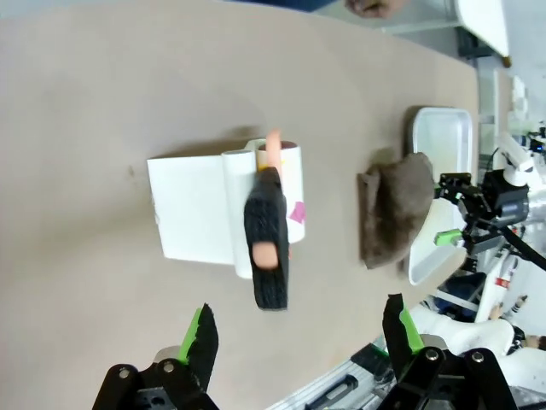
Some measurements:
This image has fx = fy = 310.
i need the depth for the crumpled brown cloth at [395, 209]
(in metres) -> 0.448 metres
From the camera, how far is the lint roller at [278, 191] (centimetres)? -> 19.9 centimetres
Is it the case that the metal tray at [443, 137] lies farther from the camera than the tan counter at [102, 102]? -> yes
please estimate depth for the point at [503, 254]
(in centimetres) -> 184.7 centimetres
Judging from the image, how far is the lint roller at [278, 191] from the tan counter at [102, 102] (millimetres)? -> 185 millimetres
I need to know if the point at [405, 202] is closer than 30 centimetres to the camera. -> no
